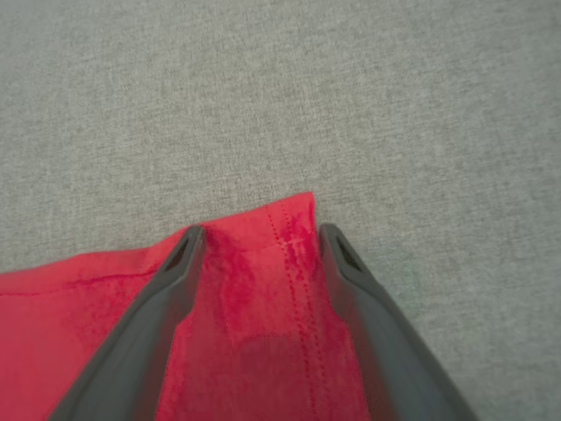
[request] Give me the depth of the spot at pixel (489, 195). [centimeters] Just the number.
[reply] 11.2
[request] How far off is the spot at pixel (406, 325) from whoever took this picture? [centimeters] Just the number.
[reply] 6.9
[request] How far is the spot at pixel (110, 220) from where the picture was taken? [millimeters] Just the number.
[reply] 112
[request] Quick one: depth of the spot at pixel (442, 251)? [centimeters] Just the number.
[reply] 10.8
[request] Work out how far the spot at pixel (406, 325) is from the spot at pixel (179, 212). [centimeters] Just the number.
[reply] 8.5
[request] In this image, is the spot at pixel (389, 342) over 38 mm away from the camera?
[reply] yes
